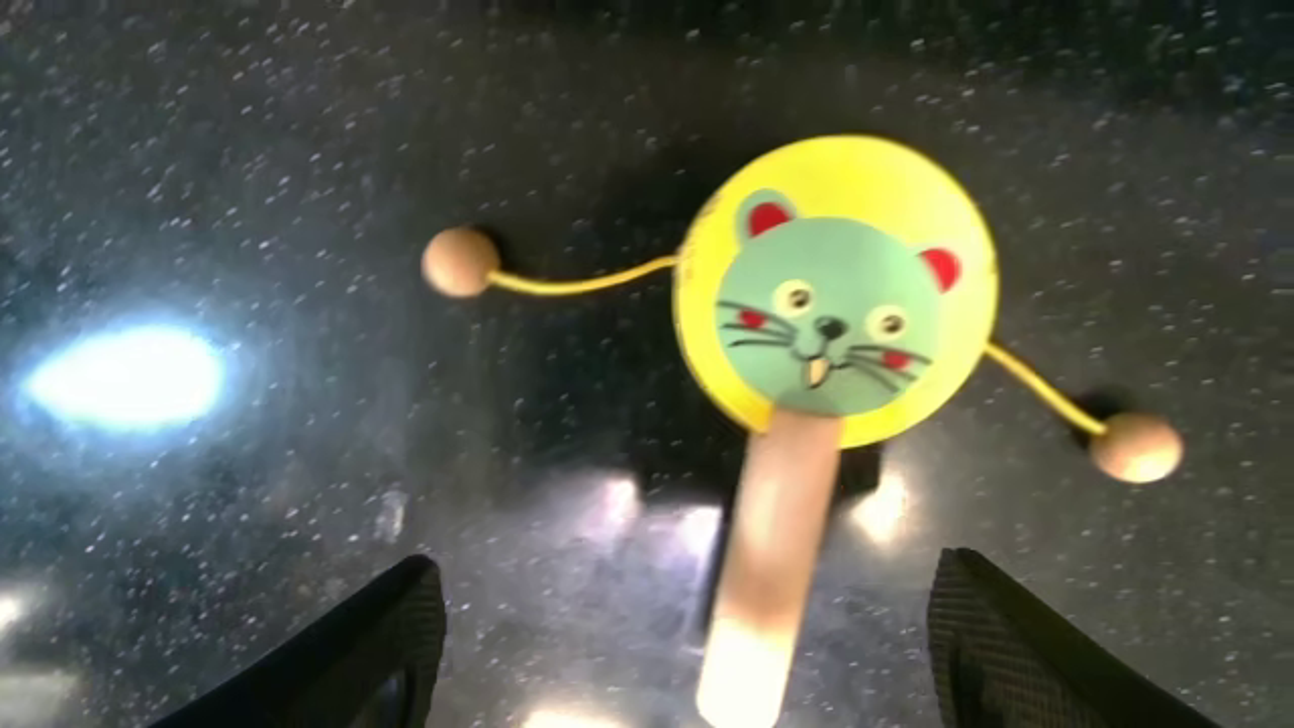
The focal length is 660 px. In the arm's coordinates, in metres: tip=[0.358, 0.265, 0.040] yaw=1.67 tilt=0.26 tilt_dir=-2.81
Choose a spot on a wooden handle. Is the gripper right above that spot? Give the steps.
Wooden handle: at (779, 589)
Where the gripper would land: (655, 496)
Offset right in the image: about 0.022 m
Offset up in the image: about -0.007 m
Image right, in the arm's axes = (cos(yaw), sin(yaw)) = (cos(1.67), sin(1.67)) = (-0.099, 0.995)
Image up, in the arm's axes = (-sin(yaw), cos(yaw)) = (-0.995, -0.099)
Move = offset right * image right + offset up * image up = 0.022 * (-0.099, 0.995) + (-0.007) * (-0.995, -0.099) = (0.005, 0.023) m
New position = tip + move = (0.358, 0.265) + (0.005, 0.023) = (0.363, 0.288) m
Length of the move = sqrt(0.005^2 + 0.023^2) = 0.024 m
Lined up (within 0.02 m)? 0.024 >= 0.02, so no
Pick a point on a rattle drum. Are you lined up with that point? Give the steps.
Rattle drum: at (834, 304)
Where the gripper would land: (655, 496)
Offset right in the image: about 0.027 m
Offset up in the image: about 0.040 m
Image right, in the arm's axes = (cos(yaw), sin(yaw)) = (cos(1.67), sin(1.67)) = (-0.099, 0.995)
Image up, in the arm's axes = (-sin(yaw), cos(yaw)) = (-0.995, -0.099)
Move = offset right * image right + offset up * image up = 0.027 * (-0.099, 0.995) + 0.040 * (-0.995, -0.099) = (-0.042, 0.023) m
New position = tip + move = (0.358, 0.265) + (-0.042, 0.023) = (0.316, 0.288) m
Length of the move = sqrt((-0.042)^2 + 0.023^2) = 0.048 m
Lined up (within 0.02 m)? 0.048 >= 0.02, so no
